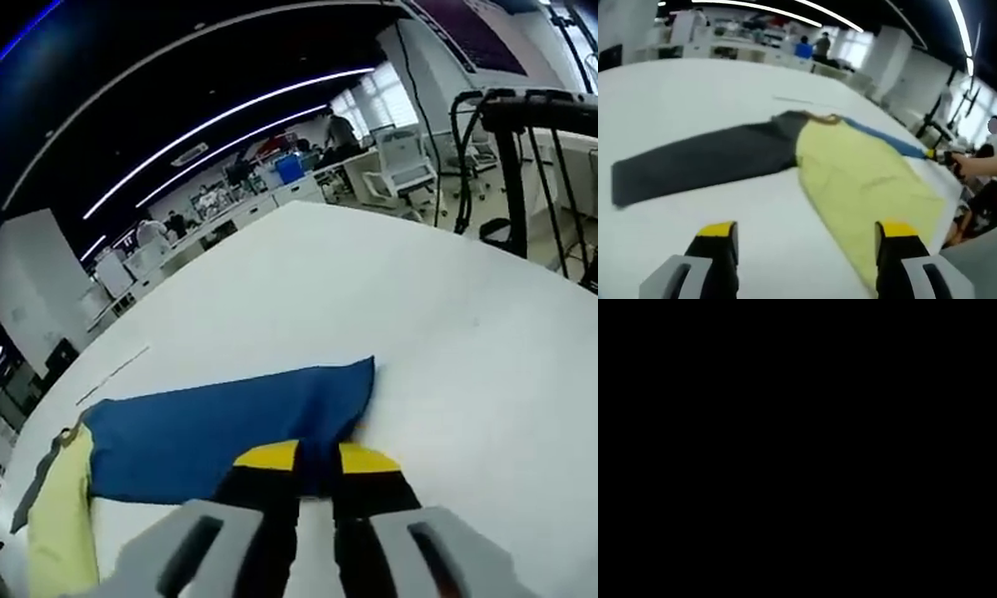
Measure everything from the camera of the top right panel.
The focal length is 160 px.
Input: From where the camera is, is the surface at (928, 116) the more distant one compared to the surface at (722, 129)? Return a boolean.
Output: True
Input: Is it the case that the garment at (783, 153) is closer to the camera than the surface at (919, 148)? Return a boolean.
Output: True
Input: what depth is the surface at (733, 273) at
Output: Approx. 6.6cm
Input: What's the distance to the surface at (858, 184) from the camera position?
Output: Approx. 27.4cm
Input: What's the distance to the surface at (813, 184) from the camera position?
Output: Approx. 24.2cm
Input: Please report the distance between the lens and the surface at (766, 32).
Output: Approx. 464.8cm
